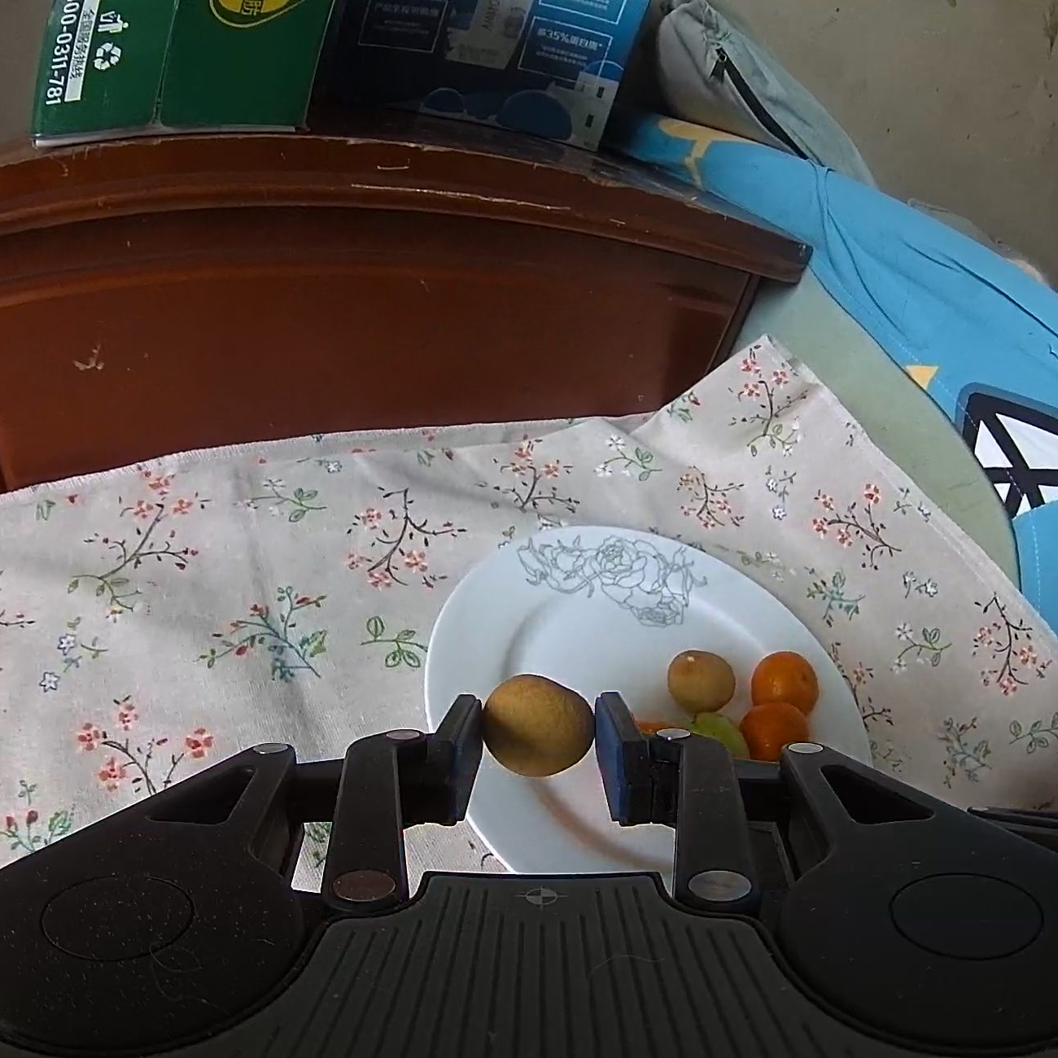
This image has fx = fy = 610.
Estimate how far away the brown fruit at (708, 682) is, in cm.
25.1
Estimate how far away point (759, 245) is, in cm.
30.7
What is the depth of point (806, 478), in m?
0.347
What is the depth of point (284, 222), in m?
0.203
